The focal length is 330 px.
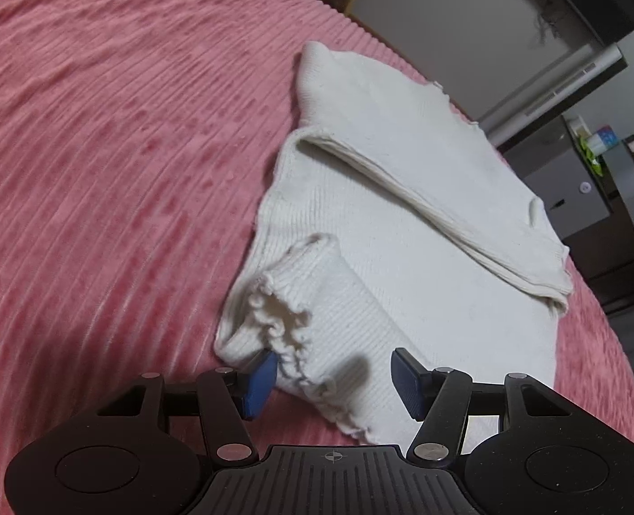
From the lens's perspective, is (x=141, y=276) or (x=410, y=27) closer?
(x=141, y=276)

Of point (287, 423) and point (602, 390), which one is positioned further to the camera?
point (602, 390)

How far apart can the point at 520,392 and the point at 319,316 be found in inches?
4.01

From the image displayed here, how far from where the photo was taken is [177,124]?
0.692 ft

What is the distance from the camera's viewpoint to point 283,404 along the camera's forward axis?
17.5 centimetres

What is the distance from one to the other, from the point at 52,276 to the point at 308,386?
0.151m

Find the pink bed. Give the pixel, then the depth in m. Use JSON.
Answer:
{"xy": [108, 158], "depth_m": 0.179}

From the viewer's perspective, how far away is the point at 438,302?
257 millimetres

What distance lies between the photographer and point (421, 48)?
144.4cm

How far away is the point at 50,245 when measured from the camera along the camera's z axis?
0.474 ft

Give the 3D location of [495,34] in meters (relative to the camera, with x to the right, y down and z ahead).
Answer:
(0.855, -1.118, 1.205)

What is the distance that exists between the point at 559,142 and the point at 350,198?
1.421 metres

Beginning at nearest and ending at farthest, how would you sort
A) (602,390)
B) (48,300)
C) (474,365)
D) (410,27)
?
(48,300)
(474,365)
(602,390)
(410,27)

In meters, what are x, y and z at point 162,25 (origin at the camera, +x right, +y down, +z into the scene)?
(-0.146, -0.218, 0.232)

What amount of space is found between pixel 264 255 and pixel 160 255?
6.2cm

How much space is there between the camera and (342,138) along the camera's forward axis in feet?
0.783

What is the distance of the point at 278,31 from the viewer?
0.305 meters

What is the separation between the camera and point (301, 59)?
0.924ft
